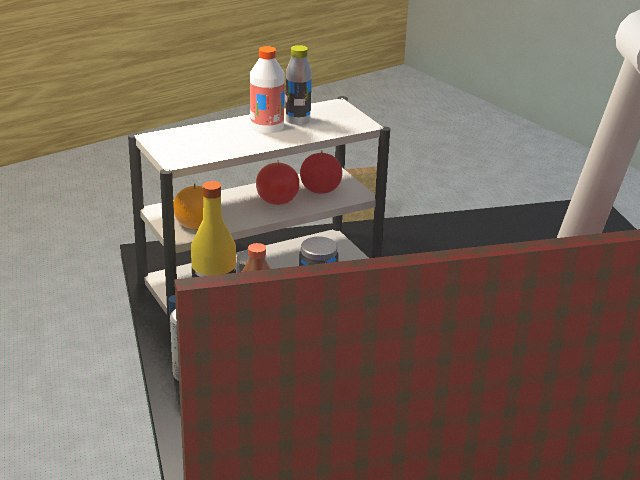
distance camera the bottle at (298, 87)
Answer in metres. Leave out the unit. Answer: 1.90
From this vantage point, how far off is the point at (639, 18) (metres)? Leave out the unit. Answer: 1.46
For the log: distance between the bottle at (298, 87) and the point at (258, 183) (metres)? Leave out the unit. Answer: 0.19
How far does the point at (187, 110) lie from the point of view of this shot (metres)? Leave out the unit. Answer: 4.80
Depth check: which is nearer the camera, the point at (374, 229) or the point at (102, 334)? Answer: point at (374, 229)
